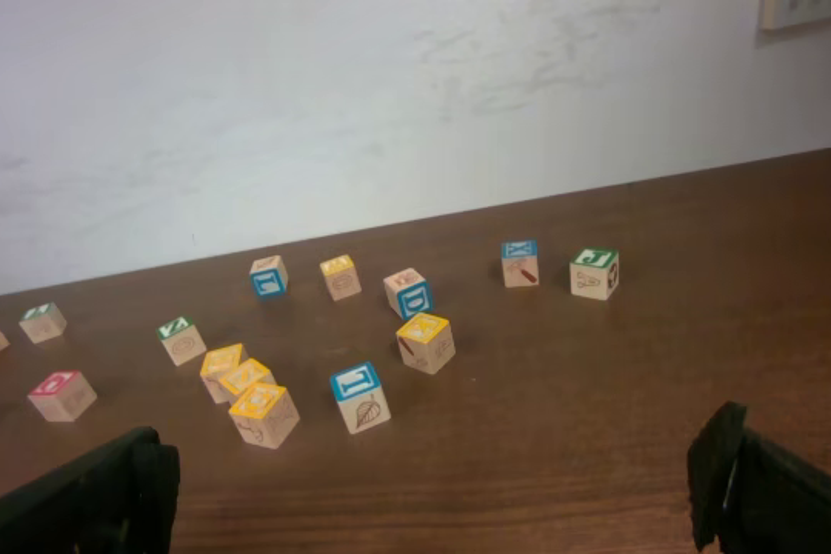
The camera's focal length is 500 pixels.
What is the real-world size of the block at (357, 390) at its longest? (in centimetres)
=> I make the block at (357, 390) about 4.2 centimetres.
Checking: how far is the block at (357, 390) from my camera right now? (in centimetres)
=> Its depth is about 33.0 centimetres.
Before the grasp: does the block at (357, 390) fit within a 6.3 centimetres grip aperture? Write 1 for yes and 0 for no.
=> 1
